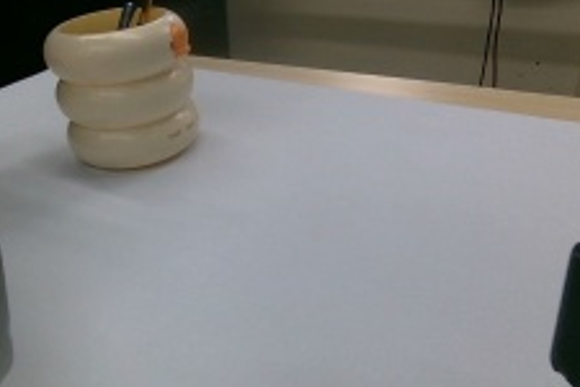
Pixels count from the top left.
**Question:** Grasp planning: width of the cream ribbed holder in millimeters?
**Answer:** 95

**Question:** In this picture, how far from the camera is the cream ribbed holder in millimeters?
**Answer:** 368

